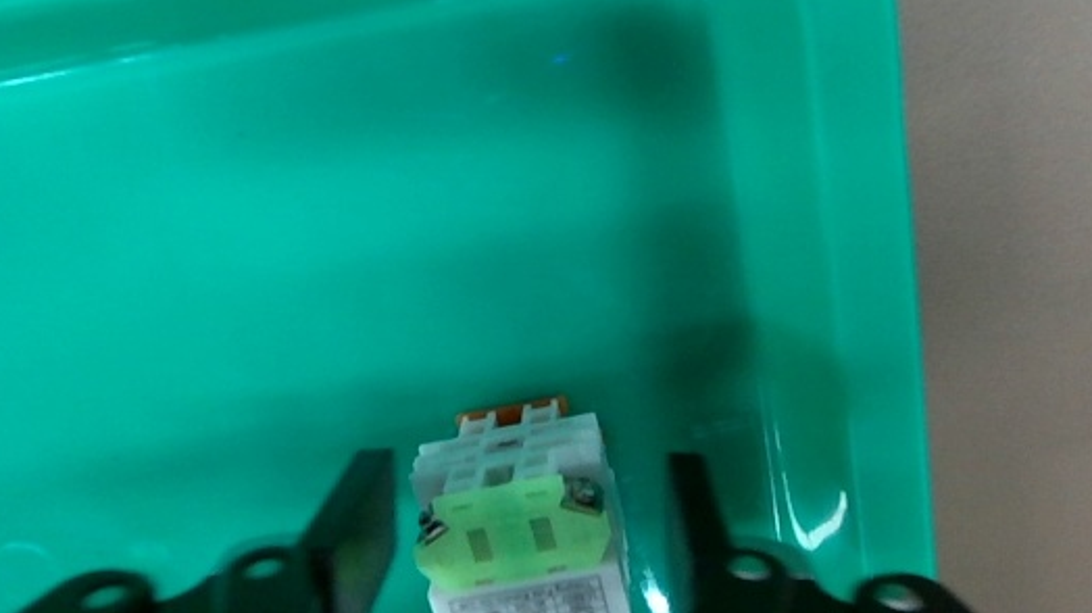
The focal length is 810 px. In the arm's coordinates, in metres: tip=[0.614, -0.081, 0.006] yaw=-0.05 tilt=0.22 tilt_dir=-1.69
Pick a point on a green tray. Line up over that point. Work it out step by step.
Green tray: at (315, 153)
Spot straight below the gripper: (528, 493)
Gap right in the picture ≈ -0.041 m
Gap up in the picture ≈ 0.069 m
Picture right, in the arm's axes = (cos(yaw), sin(yaw)) = (cos(-0.05), sin(-0.05)) = (0.999, -0.050)
Picture up, in the arm's axes = (-sin(yaw), cos(yaw)) = (0.050, 0.999)
Move = gap right × picture right + gap up × picture up = -0.041 × (0.999, -0.050) + 0.069 × (0.050, 0.999) = (-0.038, 0.071) m
Goal = tip + move = (0.614, -0.081) + (-0.038, 0.071) = (0.576, -0.010) m
Length of the move = √((-0.038)² + 0.071²) = 0.081 m
Lined up before moving (within 0.02 m)? 0.081 ≥ 0.02, so no
